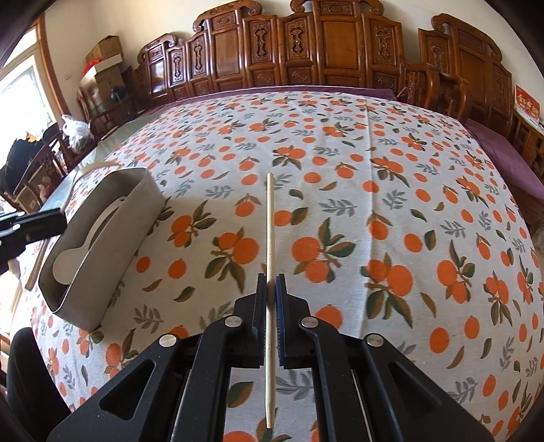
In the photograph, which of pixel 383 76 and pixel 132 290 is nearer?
pixel 132 290

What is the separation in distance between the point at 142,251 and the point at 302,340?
0.208 metres

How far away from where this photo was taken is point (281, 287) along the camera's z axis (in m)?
0.105

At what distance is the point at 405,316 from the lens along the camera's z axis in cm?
12.6

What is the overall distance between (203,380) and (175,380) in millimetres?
16

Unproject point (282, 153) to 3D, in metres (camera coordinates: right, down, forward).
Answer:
(0.016, -0.107, 0.282)

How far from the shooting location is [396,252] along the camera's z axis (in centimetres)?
16.1

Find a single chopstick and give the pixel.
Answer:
[270, 238]

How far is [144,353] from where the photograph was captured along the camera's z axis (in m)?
0.055

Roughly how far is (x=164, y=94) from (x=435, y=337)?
1969mm

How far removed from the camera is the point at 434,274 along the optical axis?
139 mm

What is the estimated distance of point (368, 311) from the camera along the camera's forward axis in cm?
13.6

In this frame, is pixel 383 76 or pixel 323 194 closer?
pixel 323 194

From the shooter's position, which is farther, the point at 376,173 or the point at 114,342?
the point at 376,173

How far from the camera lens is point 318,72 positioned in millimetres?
899

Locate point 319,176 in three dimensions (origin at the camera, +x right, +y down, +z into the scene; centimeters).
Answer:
(5.7, -6.3, 24.0)

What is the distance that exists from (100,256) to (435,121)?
65.7 centimetres

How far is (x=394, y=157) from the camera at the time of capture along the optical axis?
248mm
